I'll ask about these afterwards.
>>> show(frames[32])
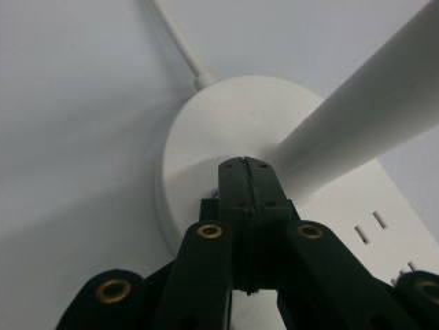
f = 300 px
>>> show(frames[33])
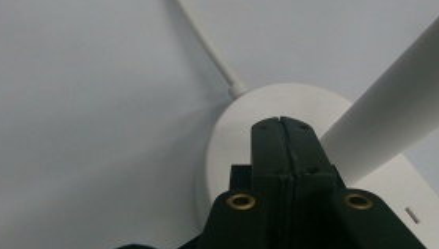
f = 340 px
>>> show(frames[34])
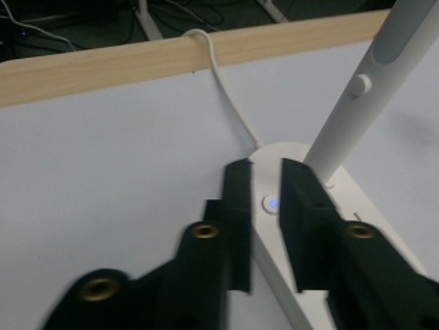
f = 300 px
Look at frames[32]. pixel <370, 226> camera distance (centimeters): 12.4
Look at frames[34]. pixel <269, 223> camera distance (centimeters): 20.9
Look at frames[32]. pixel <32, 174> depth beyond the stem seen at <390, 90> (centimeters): 5.9
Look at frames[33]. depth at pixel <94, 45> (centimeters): 19.2
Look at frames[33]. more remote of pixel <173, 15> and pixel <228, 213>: pixel <173, 15>
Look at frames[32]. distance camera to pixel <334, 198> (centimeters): 12.4
